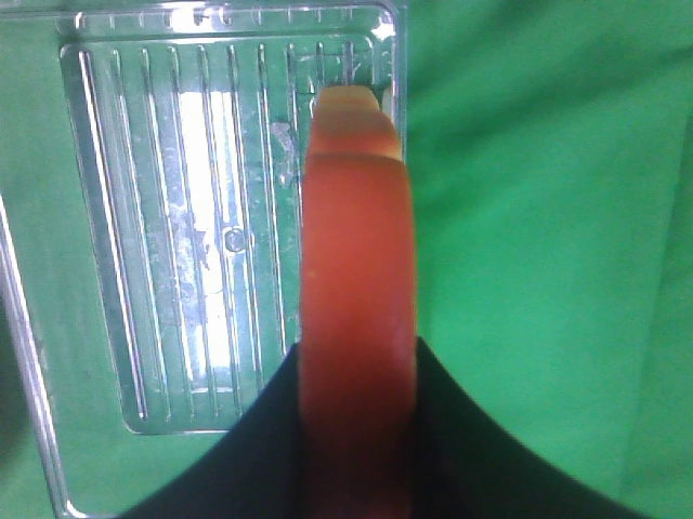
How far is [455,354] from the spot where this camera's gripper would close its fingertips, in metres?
0.13

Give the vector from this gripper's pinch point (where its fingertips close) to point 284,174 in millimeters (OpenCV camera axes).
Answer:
(-25, -58, 99)

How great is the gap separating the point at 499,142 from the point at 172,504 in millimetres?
185

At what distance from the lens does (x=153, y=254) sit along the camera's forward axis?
0.23 meters

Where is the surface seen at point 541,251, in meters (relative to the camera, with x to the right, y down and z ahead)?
(0.082, 0.005, 0.227)

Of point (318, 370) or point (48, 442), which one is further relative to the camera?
point (48, 442)

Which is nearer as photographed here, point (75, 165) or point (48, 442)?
point (75, 165)

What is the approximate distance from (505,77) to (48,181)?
185 millimetres

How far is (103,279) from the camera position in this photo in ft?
0.76

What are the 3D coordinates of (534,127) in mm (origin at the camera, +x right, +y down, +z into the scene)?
(73, -44, 213)

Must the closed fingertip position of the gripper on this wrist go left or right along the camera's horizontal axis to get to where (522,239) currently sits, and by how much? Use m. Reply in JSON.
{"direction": "right", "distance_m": 0.073}

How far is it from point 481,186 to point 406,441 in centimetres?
15.3

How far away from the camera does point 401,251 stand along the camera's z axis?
0.271ft

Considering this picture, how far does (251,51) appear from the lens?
0.21m

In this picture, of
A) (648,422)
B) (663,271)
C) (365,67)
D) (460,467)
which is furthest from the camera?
(648,422)

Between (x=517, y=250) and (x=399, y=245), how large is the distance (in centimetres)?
15.8

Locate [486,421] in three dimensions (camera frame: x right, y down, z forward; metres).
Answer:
(0.022, 0.028, 0.084)

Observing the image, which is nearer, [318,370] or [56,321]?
[318,370]

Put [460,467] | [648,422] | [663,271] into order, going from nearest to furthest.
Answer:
[460,467], [663,271], [648,422]

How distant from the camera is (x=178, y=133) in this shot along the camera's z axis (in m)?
0.21

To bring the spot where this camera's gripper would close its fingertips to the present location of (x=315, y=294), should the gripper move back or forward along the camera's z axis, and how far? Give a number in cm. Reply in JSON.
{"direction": "back", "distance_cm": 3.9}

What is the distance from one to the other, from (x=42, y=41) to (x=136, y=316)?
11.5 cm

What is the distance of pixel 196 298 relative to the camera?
235 mm

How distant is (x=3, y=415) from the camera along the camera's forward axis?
0.25 m

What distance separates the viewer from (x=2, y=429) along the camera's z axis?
0.839 feet

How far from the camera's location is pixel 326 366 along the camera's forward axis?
0.264ft

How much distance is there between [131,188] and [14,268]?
0.06 metres
